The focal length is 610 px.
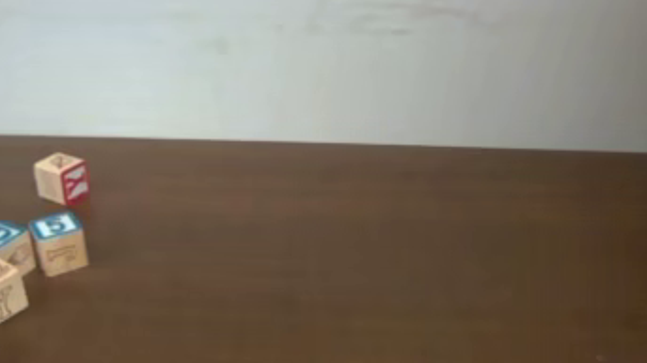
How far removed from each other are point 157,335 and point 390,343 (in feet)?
0.47

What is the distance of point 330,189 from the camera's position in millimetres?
554

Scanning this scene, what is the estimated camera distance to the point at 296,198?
536 millimetres

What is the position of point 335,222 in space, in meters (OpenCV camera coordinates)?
(0.009, 0.034, 0.502)

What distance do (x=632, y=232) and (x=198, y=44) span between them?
419 millimetres

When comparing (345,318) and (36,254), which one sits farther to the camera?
(36,254)

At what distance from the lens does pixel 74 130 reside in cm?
63.2

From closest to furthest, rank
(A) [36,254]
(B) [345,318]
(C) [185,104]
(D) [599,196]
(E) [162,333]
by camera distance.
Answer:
(E) [162,333], (B) [345,318], (A) [36,254], (D) [599,196], (C) [185,104]

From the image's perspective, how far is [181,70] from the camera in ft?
1.99

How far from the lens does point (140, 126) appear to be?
0.63 metres

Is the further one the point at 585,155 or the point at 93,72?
the point at 585,155

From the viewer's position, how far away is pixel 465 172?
0.60 m

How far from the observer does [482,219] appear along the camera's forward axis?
0.52 m

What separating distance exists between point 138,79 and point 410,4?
10.90 inches

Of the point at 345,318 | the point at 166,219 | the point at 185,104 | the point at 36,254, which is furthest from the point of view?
the point at 185,104

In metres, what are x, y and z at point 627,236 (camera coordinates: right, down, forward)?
(0.242, 0.044, 0.511)

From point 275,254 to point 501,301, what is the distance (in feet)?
0.53

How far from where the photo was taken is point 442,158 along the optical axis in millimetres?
627

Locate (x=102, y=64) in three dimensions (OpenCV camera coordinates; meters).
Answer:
(-0.223, -0.118, 0.602)

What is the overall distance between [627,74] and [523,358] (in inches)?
14.77

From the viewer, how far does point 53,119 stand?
0.63 meters

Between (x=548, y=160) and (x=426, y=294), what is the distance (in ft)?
0.92
